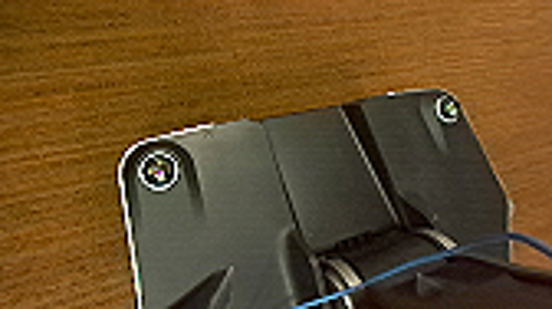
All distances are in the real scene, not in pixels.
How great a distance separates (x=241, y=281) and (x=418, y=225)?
0.30m

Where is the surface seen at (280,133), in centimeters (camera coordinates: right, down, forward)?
(0.9, -3.9, 54.1)

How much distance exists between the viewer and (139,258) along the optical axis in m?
0.40

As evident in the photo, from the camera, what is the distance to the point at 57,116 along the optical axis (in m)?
0.68

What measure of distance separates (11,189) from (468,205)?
2.983 ft

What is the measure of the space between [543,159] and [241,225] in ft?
3.67

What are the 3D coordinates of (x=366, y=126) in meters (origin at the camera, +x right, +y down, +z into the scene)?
(0.165, -0.051, 0.545)

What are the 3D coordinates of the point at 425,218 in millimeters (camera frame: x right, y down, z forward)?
(252, 108, 503)

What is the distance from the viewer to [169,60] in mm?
752

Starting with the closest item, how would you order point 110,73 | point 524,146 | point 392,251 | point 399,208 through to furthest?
point 392,251 → point 399,208 → point 110,73 → point 524,146

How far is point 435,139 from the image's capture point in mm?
565

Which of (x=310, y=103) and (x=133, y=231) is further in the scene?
(x=310, y=103)

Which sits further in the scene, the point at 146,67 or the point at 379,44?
the point at 379,44

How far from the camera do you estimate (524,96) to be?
1.03 m

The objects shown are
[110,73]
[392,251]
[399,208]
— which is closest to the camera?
[392,251]

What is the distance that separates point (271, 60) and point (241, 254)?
22.40 inches

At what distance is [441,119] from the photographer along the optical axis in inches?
22.78

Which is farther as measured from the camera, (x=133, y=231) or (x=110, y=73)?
(x=110, y=73)

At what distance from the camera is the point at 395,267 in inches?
14.46

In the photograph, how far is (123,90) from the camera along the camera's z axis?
28.28 inches

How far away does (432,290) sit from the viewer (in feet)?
1.01

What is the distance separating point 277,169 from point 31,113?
58.7 cm

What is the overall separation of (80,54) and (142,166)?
1.548 ft
